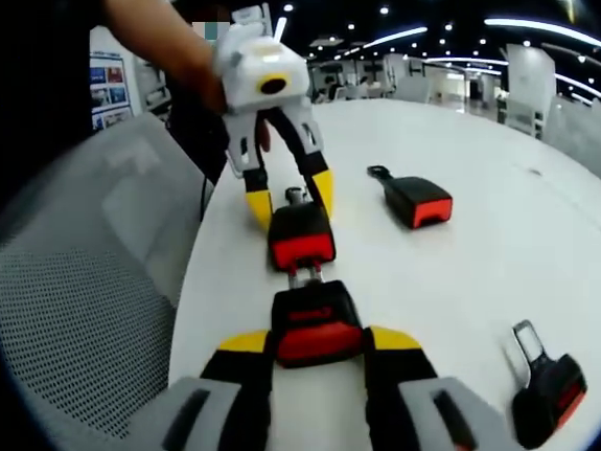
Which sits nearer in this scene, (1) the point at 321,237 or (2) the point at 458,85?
(1) the point at 321,237

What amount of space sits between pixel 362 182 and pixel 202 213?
23.8 centimetres

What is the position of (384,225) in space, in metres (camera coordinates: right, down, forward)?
(0.080, 0.000, 0.202)

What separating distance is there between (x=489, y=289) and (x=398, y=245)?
88 millimetres

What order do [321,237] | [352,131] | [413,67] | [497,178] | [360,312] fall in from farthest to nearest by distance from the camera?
[413,67], [352,131], [497,178], [321,237], [360,312]

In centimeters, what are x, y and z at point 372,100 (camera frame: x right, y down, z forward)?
(50.4, -90.3, 136.0)

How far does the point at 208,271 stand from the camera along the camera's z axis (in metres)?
0.193

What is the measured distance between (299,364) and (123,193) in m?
0.246

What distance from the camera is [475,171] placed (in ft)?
0.899

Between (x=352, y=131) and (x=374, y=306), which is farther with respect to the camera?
(x=352, y=131)

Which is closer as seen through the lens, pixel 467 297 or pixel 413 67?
pixel 467 297

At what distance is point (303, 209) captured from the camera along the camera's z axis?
0.666 feet

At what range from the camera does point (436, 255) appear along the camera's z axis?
0.516 feet

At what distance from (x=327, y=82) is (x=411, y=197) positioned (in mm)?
6204

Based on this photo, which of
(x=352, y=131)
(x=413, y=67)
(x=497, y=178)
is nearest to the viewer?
(x=497, y=178)

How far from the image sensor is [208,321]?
14.5 centimetres

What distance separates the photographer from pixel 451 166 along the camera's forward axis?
0.964ft

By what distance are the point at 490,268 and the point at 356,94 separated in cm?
498.1

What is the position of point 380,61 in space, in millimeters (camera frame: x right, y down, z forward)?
(2013, -4334, 4353)

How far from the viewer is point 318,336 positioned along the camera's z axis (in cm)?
10.1

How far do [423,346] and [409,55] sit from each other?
254.95 inches

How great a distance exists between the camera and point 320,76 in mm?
5026

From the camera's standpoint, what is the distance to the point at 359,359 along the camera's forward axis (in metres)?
0.107
